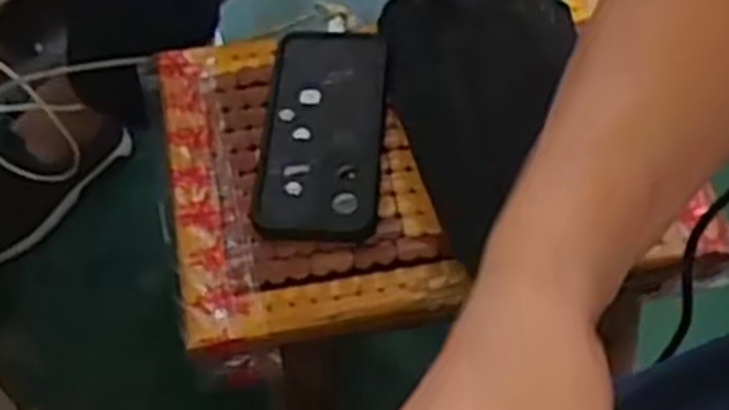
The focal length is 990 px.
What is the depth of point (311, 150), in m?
0.666
